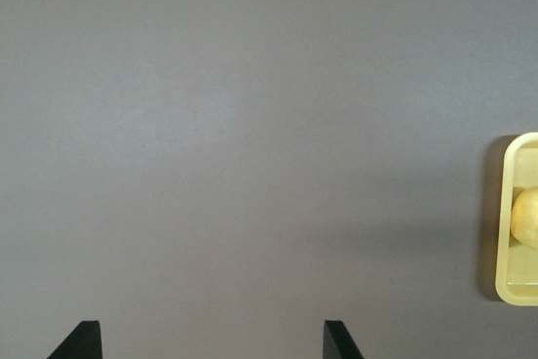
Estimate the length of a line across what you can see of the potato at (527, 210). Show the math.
Real size ~ 8.4 cm
Endpoints: (527, 188), (527, 246)
Apparent size = 246 - 188 = 58 px
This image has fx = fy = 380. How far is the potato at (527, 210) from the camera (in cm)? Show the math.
Distance from the camera = focal length * real size / apparent size = 380 * 8.4 / 58 = 55.0 cm
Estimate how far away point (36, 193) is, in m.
0.67
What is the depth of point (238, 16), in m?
0.58
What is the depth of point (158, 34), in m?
0.60
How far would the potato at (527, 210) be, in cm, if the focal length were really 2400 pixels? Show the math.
Distance from the camera = focal length * real size / apparent size = 2400 * 8.4 / 58 = 347.6 cm
